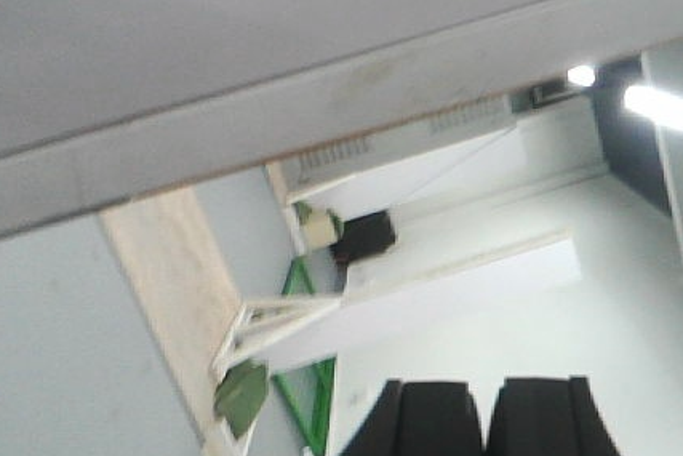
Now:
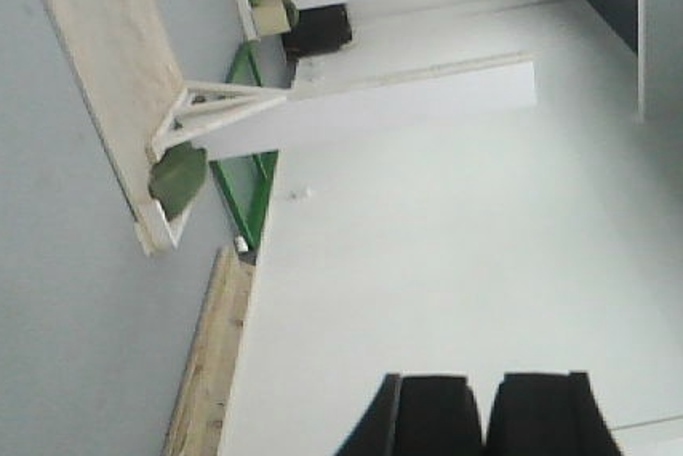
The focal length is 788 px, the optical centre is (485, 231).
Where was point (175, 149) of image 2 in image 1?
[236, 368]
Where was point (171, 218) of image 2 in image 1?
[237, 437]
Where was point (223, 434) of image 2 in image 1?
out of view
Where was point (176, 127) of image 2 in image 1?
[237, 345]
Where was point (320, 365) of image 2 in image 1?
out of view
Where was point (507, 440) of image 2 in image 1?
on the gripper
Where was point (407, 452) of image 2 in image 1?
on the gripper
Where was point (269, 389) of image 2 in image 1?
out of view
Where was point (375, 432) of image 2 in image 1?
on the gripper
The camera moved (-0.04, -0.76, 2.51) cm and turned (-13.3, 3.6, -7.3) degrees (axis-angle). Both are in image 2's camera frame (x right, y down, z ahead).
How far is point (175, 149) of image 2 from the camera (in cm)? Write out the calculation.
Same point in image 1: (236, 368)
Lens distortion: small
Without the rotation = (236, 368) rotated by (13.3, -3.6, 7.3) degrees = (179, 149)
Disparity in x = 179 - 175 = 4 px, too small to triangulate
Depth ~ 274.4 cm
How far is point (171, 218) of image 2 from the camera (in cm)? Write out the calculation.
Same point in image 1: (237, 437)
Lens distortion: small
Without the rotation = (237, 437) rotated by (13.3, -3.6, 7.3) degrees = (177, 217)
Disparity in x = 177 - 171 = 6 px, too small to triangulate
Depth ~ 264.0 cm
